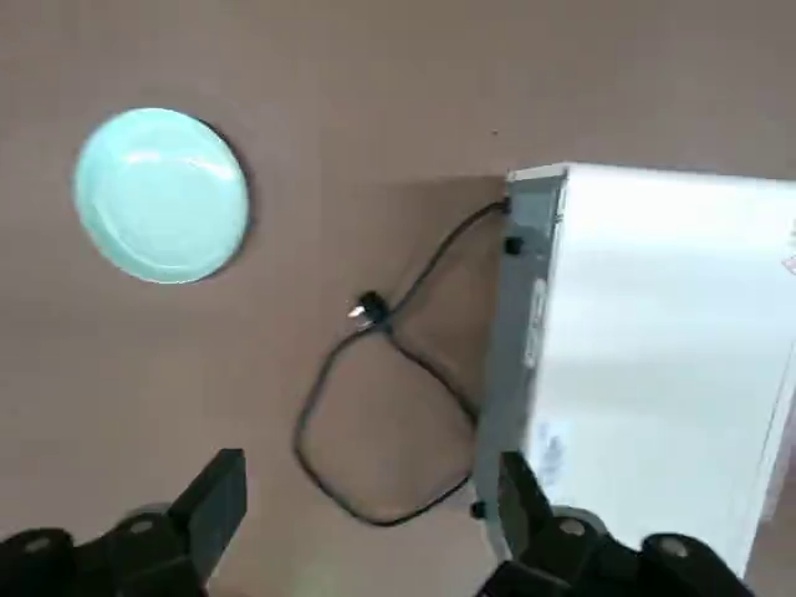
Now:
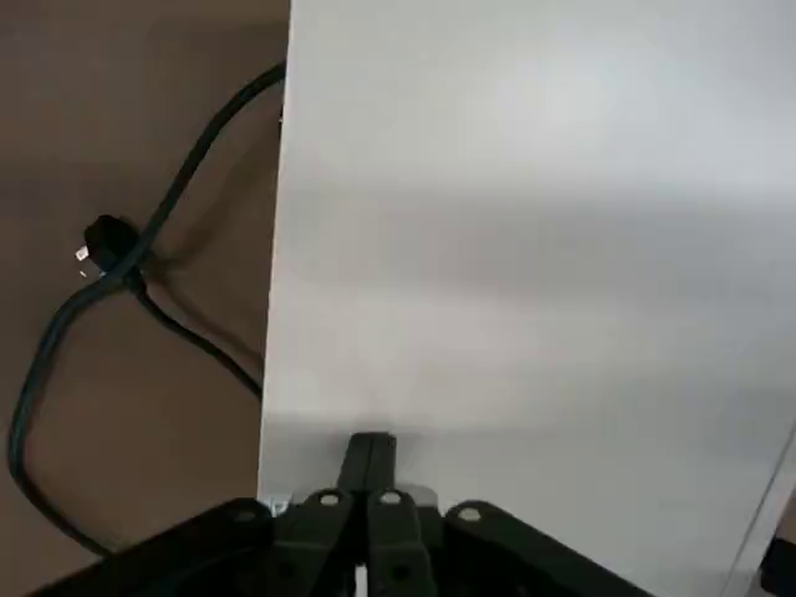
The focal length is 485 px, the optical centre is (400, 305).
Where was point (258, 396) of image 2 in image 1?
[454, 399]
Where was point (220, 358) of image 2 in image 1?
[435, 375]
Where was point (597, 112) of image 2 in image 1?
[680, 256]
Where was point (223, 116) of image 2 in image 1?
[456, 236]
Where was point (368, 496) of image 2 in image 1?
on the gripper
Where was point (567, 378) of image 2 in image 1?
[673, 363]
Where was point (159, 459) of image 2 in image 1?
[385, 444]
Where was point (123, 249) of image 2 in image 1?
[382, 310]
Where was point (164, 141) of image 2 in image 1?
[405, 246]
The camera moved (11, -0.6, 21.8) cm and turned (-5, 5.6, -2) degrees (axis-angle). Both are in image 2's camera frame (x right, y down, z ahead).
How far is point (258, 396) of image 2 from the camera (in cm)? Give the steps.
Same point in image 1: (454, 399)
Lens distortion: small
Corrected for the turn = (454, 399) rotated by (5, -5.6, 2) degrees = (403, 356)
Parallax in x = 403 − 258 = 145 px
Pixels from centre = 403 − 400 = 3 px
Depth = (focal length × move right − pixels from centre × move ahead) ÷ parallax = (485 × 11 − 3 × 21.8) ÷ 145 = (5335 − 65.4) ÷ 145 = 5269.6 ÷ 145 = 36.3 cm
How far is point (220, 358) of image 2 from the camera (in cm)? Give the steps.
Same point in image 1: (435, 375)
Lens distortion: small
Corrected for the turn = (435, 375) rotated by (5, -5.6, 2) degrees = (386, 332)
Parallax in x = 386 − 220 = 166 px
Pixels from centre = 386 − 400 = -14 px
Depth = (focal length × move right − pixels from centre × move ahead) ÷ parallax = (485 × 11 − (-14) × 21.8) ÷ 166 = (5335 − (-305.2)) ÷ 166 = 5640.2 ÷ 166 = 34.0 cm
